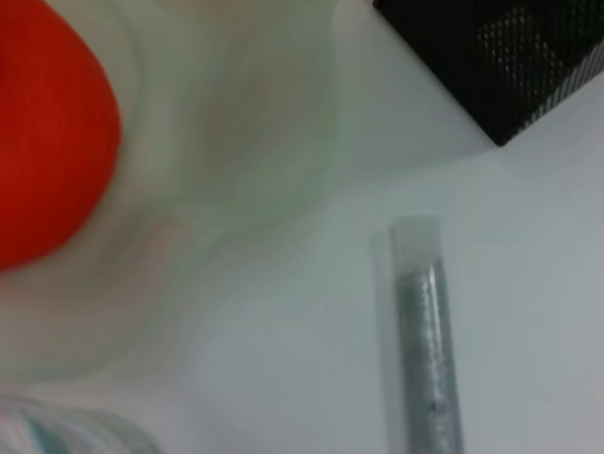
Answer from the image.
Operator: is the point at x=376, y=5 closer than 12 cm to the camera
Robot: no
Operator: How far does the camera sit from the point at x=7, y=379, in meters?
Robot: 0.212 m from the camera.
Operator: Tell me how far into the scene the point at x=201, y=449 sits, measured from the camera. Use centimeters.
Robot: That's 21.3 cm.
